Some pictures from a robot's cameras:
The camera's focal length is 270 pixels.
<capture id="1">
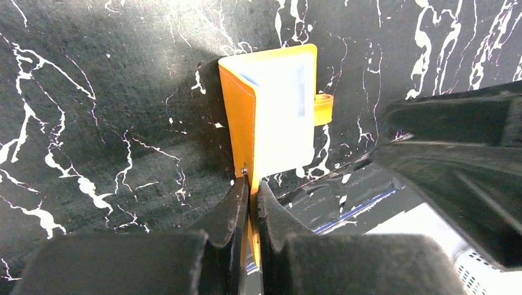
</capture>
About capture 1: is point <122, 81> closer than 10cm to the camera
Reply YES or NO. NO
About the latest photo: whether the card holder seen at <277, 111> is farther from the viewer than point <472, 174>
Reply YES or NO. YES
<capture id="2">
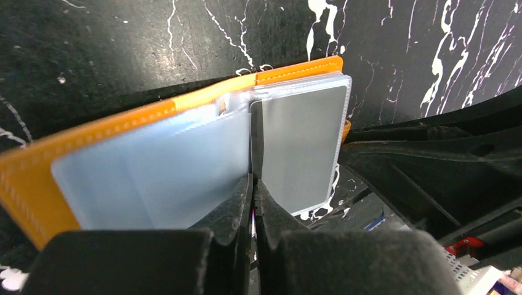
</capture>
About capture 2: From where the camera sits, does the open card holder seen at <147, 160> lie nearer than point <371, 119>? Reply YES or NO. YES
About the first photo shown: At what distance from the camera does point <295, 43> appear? 19.5cm
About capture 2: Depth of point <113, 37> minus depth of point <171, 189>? -3.1cm
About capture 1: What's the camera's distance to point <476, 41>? 28.7cm
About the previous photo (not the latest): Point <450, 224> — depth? 13.0cm
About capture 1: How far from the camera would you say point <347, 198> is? 31.8cm
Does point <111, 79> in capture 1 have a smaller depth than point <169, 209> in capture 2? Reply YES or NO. NO
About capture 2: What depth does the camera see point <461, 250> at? 14.5cm
